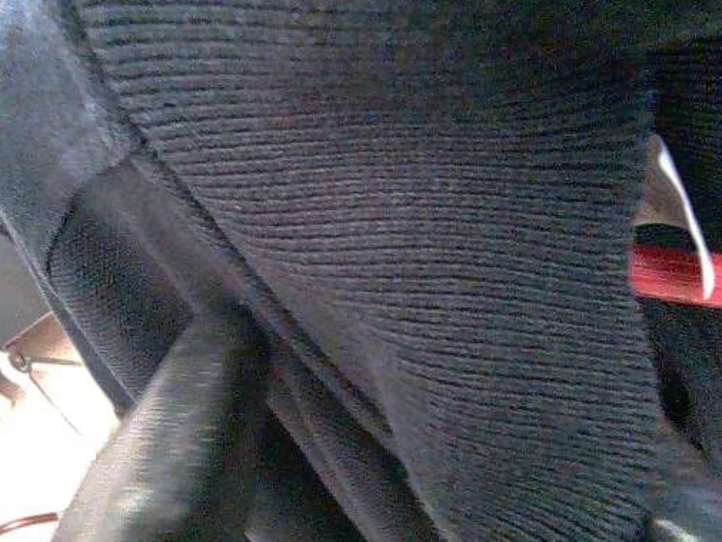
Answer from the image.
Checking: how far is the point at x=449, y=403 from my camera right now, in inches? 2.4 in
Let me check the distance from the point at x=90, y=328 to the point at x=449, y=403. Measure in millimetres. 73 mm
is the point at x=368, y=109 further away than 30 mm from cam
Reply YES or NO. YES
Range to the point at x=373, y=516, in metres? 0.105 m
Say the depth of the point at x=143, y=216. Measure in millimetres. 84 mm
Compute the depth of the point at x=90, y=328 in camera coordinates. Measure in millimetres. 104 mm
